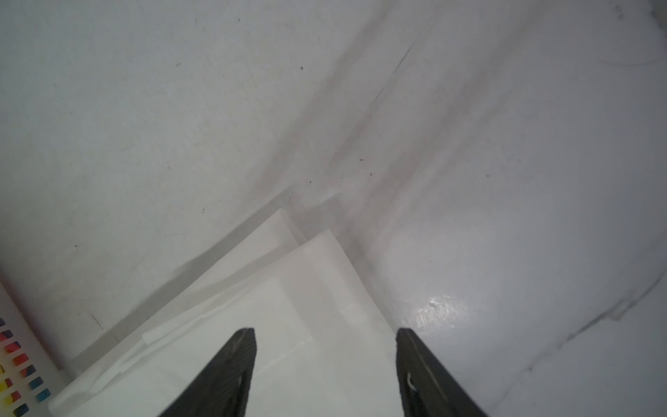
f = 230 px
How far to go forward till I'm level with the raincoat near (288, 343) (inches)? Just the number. 1.6
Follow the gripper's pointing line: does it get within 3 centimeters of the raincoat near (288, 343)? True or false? False
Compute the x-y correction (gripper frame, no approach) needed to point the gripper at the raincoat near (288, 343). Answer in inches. 1.1 left / 2.3 down
